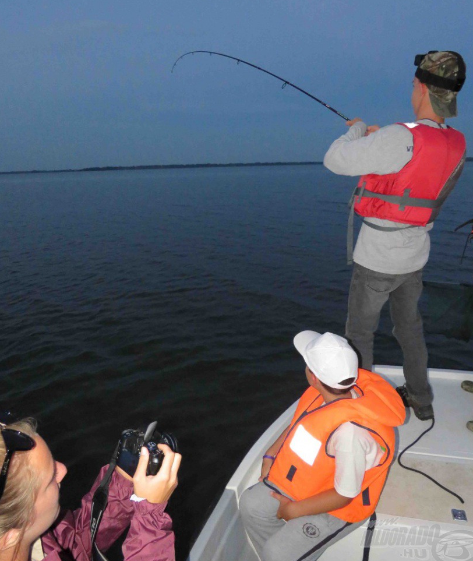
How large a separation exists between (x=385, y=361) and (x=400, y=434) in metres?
3.98

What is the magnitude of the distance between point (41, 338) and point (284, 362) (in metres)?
4.53

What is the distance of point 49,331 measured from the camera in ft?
24.7

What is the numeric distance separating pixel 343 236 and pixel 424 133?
13.6 metres

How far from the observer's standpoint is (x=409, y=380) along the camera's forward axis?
3.21 m

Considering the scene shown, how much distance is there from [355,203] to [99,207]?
25887 millimetres

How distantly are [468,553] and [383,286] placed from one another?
65.7 inches

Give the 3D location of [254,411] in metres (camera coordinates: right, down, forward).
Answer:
(0.25, 1.85, 5.46)

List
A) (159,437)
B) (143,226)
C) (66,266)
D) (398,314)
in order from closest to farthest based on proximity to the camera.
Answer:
1. (159,437)
2. (398,314)
3. (66,266)
4. (143,226)

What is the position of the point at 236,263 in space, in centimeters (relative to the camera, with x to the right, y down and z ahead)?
(-1, -53, 1191)

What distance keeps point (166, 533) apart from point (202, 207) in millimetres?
24093

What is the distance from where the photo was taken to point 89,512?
197 cm

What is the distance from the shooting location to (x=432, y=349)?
7.18 metres

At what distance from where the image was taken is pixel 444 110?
267 cm

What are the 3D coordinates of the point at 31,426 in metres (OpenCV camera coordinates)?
(-0.82, 0.58, 1.54)

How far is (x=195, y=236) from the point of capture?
15934mm

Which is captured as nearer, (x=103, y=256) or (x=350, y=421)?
(x=350, y=421)

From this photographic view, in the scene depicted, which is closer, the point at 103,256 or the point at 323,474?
the point at 323,474

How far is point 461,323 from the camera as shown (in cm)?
468

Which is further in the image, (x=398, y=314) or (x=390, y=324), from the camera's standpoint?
(x=390, y=324)

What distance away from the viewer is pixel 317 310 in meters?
8.65

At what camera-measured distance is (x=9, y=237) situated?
53.6 feet

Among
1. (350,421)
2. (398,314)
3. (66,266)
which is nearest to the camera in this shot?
(350,421)
